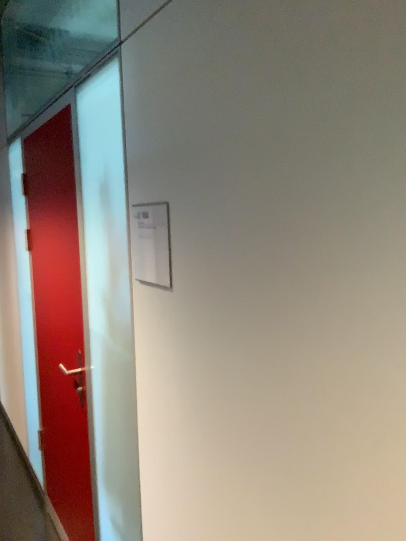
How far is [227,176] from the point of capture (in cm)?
95

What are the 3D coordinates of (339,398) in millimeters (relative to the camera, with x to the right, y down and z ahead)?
(203, 190, 737)

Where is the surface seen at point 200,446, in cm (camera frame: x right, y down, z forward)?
(-1, 41, 115)

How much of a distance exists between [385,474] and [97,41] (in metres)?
3.35

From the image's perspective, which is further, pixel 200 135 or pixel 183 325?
pixel 183 325

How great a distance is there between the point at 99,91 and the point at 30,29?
2209mm

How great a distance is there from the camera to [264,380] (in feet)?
2.97

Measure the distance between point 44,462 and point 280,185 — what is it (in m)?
2.46

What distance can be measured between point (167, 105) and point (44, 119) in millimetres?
1363

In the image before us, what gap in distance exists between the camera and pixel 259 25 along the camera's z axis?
83 centimetres

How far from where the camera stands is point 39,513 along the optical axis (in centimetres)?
283

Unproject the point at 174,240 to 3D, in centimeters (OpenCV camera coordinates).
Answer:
(-7, -7, 117)

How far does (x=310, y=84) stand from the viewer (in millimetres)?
733

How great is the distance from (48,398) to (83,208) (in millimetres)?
1185

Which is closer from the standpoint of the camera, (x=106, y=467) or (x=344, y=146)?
(x=344, y=146)

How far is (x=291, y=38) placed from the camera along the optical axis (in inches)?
29.9

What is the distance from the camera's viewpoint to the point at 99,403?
1.81 meters

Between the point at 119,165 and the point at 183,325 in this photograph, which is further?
the point at 119,165

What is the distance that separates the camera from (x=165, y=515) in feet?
4.51

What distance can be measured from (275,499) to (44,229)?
74.9 inches

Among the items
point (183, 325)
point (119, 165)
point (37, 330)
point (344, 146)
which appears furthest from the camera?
point (37, 330)

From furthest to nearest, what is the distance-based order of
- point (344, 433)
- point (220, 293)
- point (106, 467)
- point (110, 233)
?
point (106, 467)
point (110, 233)
point (220, 293)
point (344, 433)

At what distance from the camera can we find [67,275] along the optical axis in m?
2.13
